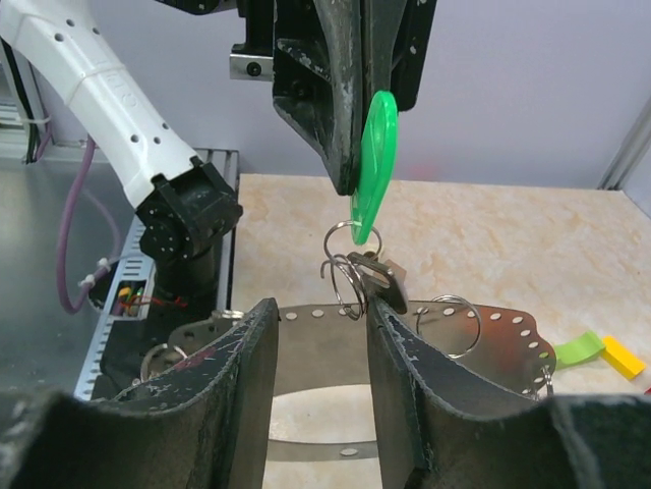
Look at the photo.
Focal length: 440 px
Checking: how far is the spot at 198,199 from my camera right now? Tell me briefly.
The spot at 198,199 appears at a camera distance of 41.1 cm.
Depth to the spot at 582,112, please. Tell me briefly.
Relative to the camera, the spot at 582,112 sits at a depth of 75.9 cm.
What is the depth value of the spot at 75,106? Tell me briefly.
The estimated depth of the spot at 75,106 from the camera is 39.6 cm.
